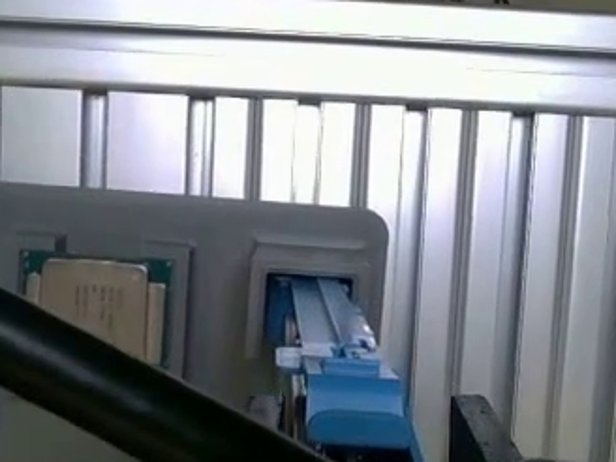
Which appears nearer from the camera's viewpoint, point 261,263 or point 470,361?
point 261,263

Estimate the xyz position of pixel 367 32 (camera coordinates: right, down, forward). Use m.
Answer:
(0.022, -0.073, 0.273)

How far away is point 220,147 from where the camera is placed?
0.275 metres

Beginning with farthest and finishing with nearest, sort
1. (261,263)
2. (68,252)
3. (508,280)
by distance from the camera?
1. (508,280)
2. (68,252)
3. (261,263)

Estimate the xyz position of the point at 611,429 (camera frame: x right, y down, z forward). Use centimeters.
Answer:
(11.8, 7.7, 28.6)

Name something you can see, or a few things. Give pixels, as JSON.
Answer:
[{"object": "black cable", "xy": [91, 385]}]

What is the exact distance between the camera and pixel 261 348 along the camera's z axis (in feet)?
0.880

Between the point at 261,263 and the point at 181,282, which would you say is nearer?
the point at 261,263

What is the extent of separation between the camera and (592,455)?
28.7cm

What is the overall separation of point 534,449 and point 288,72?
173 mm

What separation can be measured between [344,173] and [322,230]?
0.078 ft

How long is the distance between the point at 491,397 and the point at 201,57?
169 millimetres

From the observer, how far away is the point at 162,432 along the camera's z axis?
6.7 cm

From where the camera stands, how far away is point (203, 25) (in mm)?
271

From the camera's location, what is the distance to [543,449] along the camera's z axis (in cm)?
28.6

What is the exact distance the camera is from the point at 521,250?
0.922 feet

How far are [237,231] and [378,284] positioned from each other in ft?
0.183

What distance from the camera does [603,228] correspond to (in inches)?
11.02
